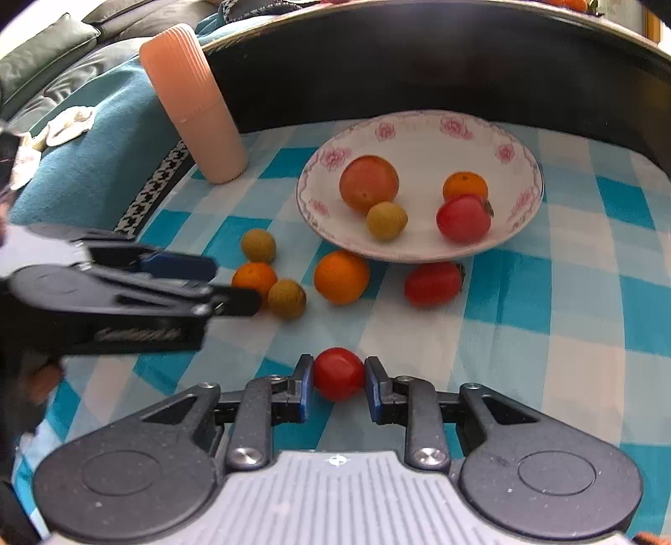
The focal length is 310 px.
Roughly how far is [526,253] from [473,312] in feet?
0.205

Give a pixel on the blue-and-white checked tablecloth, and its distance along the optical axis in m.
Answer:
[545,294], 0.166 m

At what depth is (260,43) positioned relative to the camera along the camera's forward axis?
25.4 cm

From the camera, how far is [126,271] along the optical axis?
6.50 inches

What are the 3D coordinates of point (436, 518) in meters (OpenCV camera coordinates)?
(0.017, 0.038, 0.040)

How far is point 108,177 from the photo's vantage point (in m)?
0.256

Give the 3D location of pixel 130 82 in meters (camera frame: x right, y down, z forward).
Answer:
(-0.266, -0.269, 0.267)

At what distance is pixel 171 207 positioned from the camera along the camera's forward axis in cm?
32.8

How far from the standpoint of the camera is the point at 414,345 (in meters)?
0.175

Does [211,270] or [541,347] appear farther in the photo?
[211,270]

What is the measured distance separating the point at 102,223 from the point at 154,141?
0.391 ft

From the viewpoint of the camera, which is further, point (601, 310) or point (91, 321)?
point (601, 310)

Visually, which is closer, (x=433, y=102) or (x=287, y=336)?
(x=287, y=336)

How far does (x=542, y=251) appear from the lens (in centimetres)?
18.2

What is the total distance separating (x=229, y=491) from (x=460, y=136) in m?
0.295

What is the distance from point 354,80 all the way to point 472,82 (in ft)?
0.406

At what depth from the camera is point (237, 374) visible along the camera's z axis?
19.3cm

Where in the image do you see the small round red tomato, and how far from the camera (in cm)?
(338, 373), 13.3 cm

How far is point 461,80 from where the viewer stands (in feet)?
0.765
